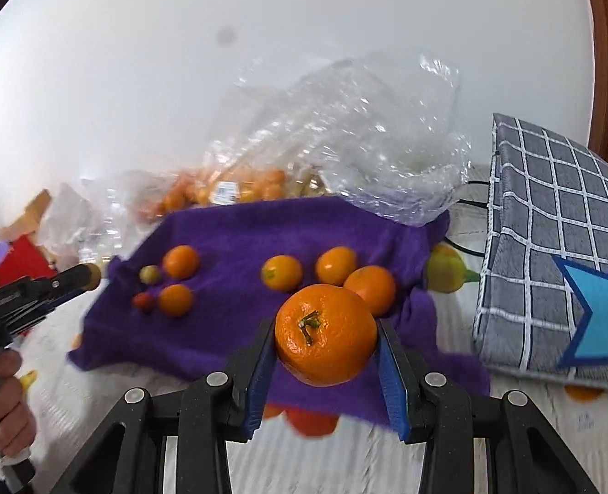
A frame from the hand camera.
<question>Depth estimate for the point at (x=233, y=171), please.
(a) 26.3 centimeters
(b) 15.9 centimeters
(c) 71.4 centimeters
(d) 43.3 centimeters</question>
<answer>d</answer>
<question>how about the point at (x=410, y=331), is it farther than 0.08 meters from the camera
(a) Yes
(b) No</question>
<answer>a</answer>
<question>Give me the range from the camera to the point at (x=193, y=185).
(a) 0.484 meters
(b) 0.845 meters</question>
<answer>a</answer>
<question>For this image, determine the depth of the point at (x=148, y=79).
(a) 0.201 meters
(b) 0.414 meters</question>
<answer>b</answer>
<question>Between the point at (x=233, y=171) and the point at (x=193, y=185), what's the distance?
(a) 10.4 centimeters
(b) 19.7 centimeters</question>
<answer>a</answer>
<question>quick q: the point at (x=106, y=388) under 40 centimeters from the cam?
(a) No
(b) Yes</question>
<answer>b</answer>
